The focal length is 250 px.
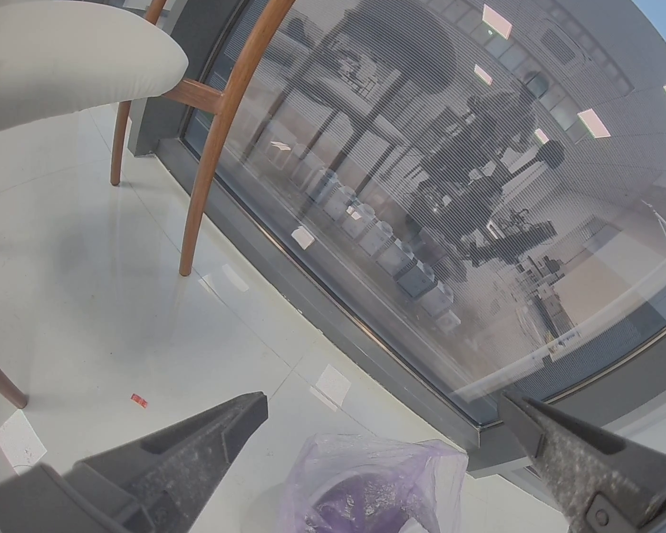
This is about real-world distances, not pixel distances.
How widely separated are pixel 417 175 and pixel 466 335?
1.390ft

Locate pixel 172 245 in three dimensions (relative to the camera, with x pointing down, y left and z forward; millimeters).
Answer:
(-53, 399, 567)

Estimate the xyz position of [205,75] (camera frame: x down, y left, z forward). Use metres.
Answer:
(-0.522, 0.371, 0.553)

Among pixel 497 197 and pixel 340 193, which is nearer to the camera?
pixel 497 197

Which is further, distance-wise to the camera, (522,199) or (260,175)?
(260,175)

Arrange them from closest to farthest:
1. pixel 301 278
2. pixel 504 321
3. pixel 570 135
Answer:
pixel 570 135 < pixel 504 321 < pixel 301 278

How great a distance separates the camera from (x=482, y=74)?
1.140ft

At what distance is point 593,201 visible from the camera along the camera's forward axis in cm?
32.5

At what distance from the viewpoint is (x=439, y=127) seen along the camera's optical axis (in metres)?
0.428

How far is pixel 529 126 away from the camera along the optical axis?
344mm

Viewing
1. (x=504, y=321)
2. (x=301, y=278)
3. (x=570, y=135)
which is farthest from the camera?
(x=301, y=278)

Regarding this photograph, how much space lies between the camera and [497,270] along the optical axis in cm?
47.9

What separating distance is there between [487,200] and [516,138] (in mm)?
142

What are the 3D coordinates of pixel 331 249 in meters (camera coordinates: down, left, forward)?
(-0.044, 0.004, 0.648)

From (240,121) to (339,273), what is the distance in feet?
1.647

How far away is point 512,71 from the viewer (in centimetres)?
31.7

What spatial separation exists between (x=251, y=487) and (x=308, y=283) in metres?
0.512

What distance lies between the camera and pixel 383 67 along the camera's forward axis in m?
0.422

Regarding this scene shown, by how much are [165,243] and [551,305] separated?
0.945 metres

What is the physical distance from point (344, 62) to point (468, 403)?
99.7cm

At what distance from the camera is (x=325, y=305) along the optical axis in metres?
0.703

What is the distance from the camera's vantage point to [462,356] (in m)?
0.597

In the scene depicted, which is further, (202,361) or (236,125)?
(236,125)
